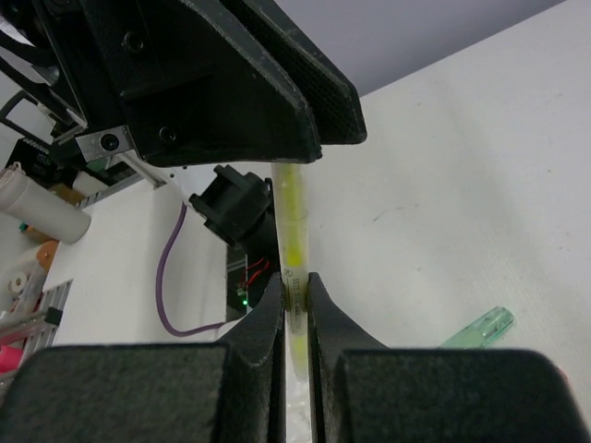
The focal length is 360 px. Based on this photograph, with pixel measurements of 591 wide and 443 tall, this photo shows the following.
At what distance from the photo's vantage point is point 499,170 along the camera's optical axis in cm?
45.1

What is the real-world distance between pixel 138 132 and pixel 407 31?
61.5 cm

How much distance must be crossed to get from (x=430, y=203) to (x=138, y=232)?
563 millimetres

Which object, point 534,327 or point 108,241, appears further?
point 108,241

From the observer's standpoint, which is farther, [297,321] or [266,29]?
[297,321]

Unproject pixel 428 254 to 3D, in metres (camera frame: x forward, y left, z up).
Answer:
(0.435, -0.151, -0.033)

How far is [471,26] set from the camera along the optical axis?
23.95 inches

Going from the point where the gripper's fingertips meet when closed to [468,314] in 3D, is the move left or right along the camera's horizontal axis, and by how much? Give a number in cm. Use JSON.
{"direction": "right", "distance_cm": 17.6}

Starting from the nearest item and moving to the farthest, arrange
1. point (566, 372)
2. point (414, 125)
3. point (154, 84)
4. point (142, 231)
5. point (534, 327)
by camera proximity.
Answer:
point (154, 84) < point (566, 372) < point (534, 327) < point (414, 125) < point (142, 231)

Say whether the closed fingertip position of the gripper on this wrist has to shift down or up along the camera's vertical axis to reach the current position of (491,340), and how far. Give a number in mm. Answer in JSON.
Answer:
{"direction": "down", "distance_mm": 93}

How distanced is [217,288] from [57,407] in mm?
540

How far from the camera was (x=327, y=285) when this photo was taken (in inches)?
18.72

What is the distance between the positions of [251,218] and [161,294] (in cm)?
25.9

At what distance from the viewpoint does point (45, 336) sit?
682mm

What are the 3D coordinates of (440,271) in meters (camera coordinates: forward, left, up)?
(0.418, -0.159, -0.051)

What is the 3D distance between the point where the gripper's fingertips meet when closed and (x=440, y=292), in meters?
0.30

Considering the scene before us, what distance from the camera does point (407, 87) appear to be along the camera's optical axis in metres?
0.60

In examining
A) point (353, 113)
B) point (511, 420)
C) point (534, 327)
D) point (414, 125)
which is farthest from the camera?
point (414, 125)

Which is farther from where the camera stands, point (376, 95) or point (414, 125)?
point (376, 95)

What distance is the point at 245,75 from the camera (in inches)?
3.46

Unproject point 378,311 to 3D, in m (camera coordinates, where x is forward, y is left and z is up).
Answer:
(0.427, -0.089, -0.099)

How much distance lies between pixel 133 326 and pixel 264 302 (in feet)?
1.89

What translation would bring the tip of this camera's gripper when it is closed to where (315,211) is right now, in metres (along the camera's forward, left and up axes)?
(0.404, -0.020, 0.041)

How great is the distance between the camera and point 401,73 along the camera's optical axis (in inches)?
26.12

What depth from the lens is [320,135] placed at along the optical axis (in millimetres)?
94

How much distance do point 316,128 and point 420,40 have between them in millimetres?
642

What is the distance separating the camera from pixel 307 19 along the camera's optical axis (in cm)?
57.8
